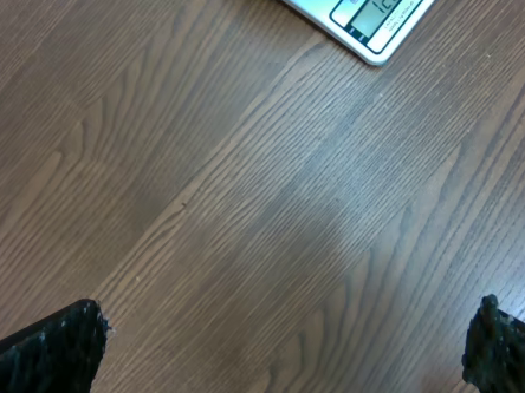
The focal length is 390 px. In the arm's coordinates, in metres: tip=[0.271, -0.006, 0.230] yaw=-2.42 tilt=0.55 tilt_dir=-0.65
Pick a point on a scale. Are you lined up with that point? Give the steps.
Scale: pixel (367, 4)
Where the gripper would land: (319, 244)
Error right in the image: about 0.041 m
Error up in the image: about 0.207 m
Image right, in the arm's axes = (cos(yaw), sin(yaw)) = (cos(-2.42), sin(-2.42)) = (-0.751, -0.661)
Image up, in the arm's axes = (-sin(yaw), cos(yaw)) = (0.661, -0.751)
Move = error right * image right + error up * image up = 0.041 * (-0.751, -0.661) + 0.207 * (0.661, -0.751) = (0.106, -0.183) m
New position = tip + move = (0.271, -0.006) + (0.106, -0.183) = (0.377, -0.189) m
Distance to move = sqrt(0.106^2 + (-0.183)^2) = 0.211 m
Lined up (within 0.02 m)? 0.211 >= 0.02, so no
